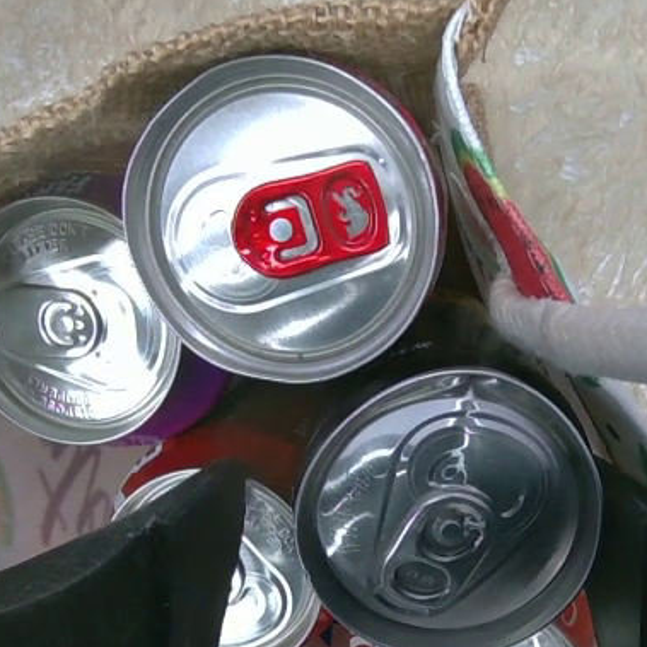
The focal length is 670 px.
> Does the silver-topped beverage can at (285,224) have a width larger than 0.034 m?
yes
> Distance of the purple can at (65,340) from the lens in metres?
about 0.142 m
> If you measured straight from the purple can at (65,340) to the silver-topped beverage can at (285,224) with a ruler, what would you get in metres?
about 0.064 m
